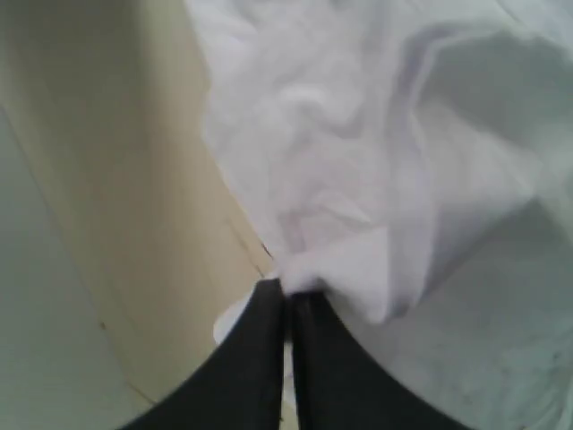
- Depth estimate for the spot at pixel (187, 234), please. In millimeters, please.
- Approx. 391 mm
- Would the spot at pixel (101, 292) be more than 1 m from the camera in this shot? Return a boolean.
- False
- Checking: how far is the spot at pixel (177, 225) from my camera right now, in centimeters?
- Approx. 39.5 cm
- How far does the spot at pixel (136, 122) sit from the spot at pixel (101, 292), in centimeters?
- Approx. 33.6 cm
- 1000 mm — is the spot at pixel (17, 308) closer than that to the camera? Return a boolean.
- True
